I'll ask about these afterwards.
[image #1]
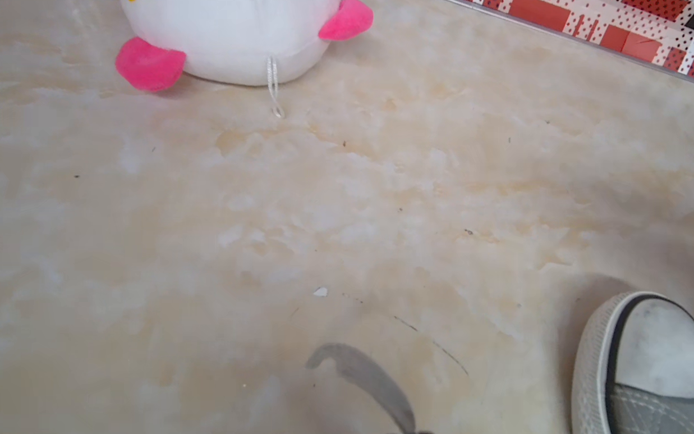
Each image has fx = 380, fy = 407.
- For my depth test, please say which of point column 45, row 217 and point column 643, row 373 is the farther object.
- Point column 45, row 217
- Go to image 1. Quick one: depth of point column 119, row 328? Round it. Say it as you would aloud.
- Nineteen centimetres
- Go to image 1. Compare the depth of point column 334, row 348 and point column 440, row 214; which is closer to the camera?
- Point column 334, row 348
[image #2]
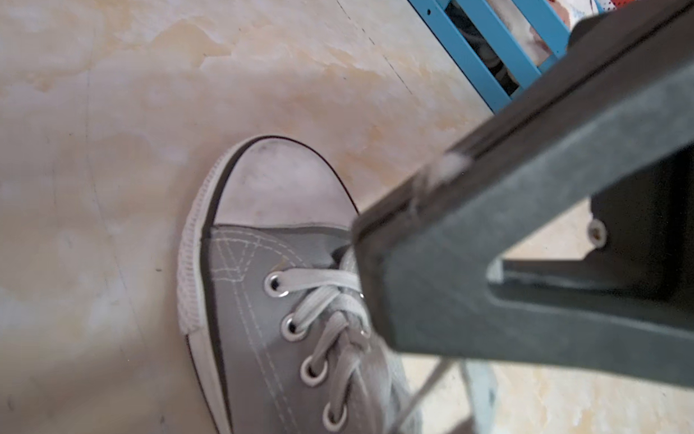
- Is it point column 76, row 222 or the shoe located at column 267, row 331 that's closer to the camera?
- The shoe located at column 267, row 331
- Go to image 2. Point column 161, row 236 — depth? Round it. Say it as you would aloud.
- Eighteen centimetres
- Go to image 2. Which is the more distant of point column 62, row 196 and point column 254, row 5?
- Point column 254, row 5
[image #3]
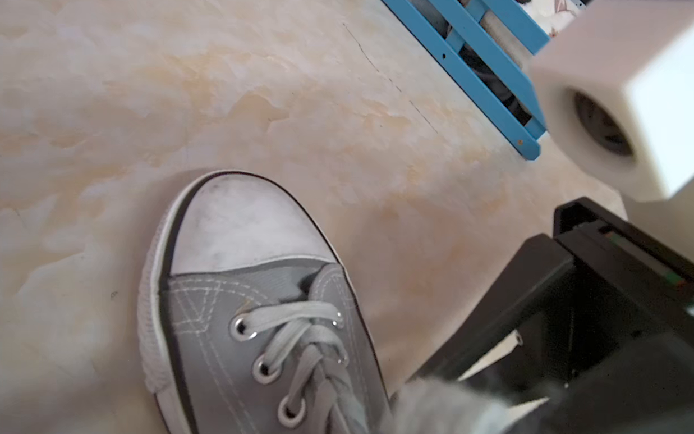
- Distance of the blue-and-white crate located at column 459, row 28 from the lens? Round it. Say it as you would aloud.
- Forty-three centimetres
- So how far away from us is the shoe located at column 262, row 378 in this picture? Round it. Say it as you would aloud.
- Thirteen centimetres
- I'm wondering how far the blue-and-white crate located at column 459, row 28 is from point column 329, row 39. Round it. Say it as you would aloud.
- Sixteen centimetres
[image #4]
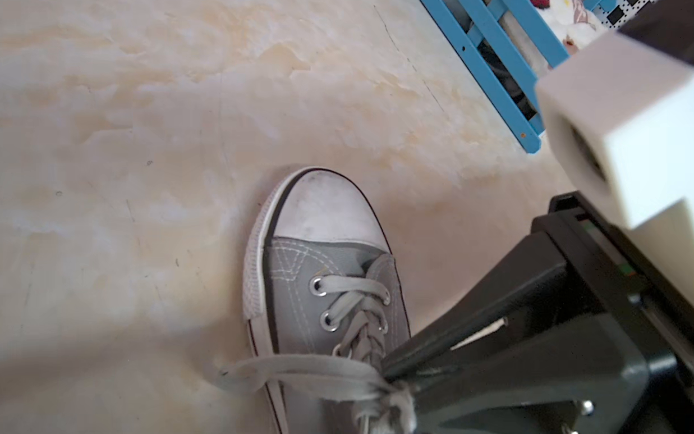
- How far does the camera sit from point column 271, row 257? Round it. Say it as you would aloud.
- Nineteen centimetres
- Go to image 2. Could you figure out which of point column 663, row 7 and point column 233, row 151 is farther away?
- Point column 233, row 151
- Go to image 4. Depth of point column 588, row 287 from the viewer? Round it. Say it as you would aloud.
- Twelve centimetres
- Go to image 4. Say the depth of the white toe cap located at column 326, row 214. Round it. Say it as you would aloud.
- Twenty-one centimetres
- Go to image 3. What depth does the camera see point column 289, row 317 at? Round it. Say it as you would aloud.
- Fifteen centimetres
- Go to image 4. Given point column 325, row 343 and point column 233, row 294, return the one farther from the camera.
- Point column 233, row 294
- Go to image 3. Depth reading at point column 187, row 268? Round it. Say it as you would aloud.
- Fifteen centimetres
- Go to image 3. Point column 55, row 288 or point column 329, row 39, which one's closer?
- Point column 55, row 288
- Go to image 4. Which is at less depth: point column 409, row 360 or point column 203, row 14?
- Point column 409, row 360
